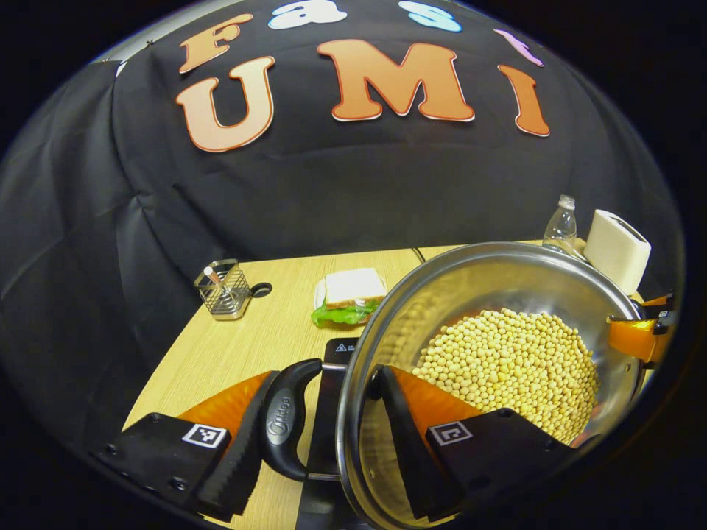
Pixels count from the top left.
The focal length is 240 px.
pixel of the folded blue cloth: Not found
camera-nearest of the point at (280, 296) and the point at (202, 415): The point at (202, 415)
